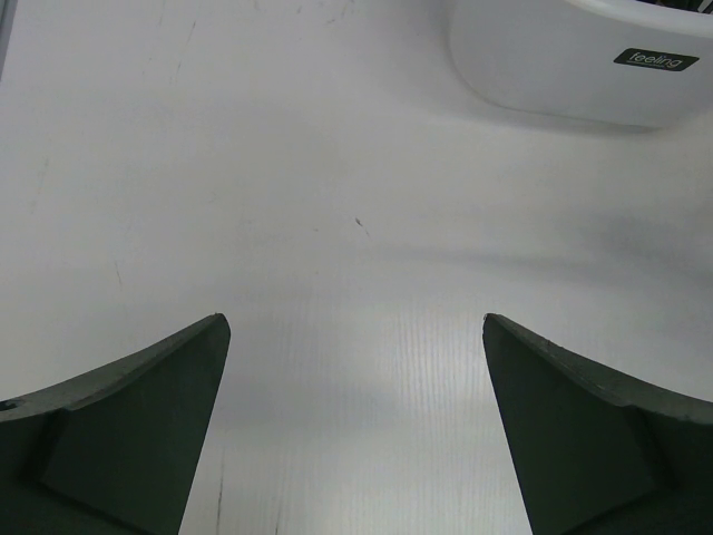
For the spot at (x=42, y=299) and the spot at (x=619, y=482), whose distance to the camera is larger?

spot at (x=42, y=299)

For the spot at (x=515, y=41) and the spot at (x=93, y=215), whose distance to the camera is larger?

spot at (x=93, y=215)

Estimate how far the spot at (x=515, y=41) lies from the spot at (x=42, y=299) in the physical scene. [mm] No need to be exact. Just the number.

375

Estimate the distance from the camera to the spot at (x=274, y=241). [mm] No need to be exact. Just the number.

334

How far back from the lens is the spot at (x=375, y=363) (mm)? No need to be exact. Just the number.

322

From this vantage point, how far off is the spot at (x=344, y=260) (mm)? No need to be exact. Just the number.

334

